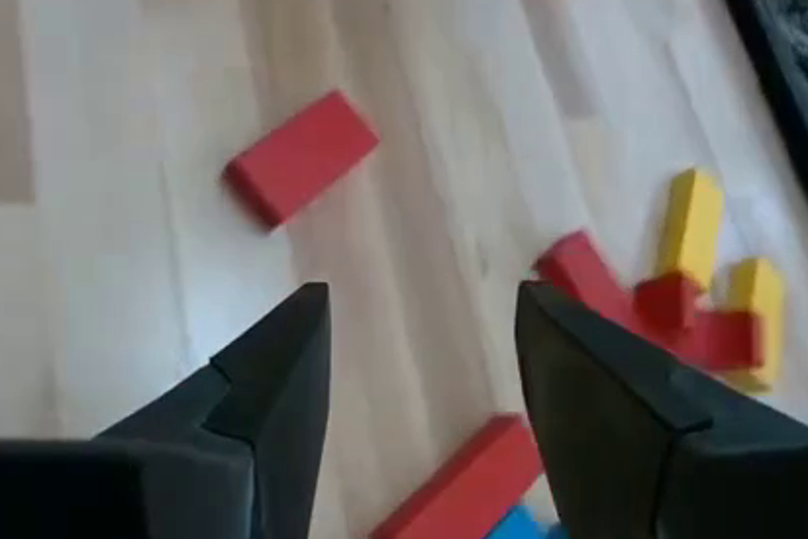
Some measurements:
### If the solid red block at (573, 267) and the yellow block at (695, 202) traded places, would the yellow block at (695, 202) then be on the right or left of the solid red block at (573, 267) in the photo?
left

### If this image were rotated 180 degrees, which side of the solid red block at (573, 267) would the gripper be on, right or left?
right

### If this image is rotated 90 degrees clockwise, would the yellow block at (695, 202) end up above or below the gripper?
below

